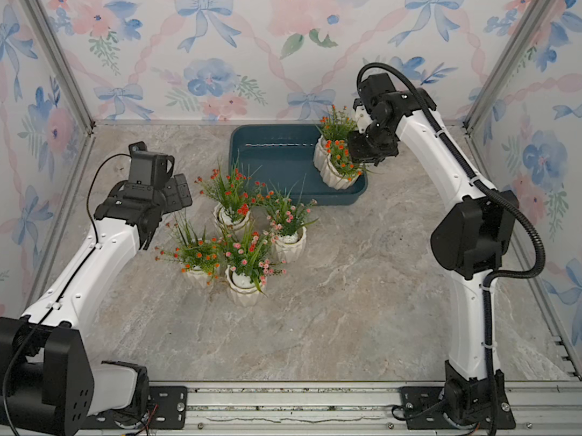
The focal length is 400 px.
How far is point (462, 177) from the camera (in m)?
0.59
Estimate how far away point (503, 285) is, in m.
0.92
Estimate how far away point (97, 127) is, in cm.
125.2
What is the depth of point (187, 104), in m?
1.22
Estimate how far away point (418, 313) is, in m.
0.88
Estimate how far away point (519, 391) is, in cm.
79.3
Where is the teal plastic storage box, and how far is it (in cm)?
(279, 157), 115.3 cm
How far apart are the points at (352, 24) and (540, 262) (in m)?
0.72
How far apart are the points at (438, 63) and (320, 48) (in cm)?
33.8
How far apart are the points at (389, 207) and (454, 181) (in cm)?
47.0
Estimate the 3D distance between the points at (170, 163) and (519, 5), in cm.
92.4
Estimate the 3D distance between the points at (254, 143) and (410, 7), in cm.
53.5
